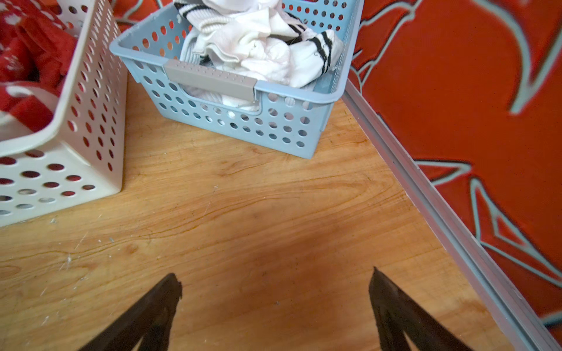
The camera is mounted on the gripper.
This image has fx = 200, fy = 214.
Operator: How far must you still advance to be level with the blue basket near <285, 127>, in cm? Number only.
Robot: 12.5
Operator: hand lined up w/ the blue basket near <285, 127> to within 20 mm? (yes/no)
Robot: no
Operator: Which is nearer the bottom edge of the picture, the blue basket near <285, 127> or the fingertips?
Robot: the fingertips
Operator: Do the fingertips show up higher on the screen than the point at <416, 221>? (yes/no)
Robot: no
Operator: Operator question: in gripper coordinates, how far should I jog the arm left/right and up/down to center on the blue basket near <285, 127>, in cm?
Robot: 0.9 right, 3.8 up
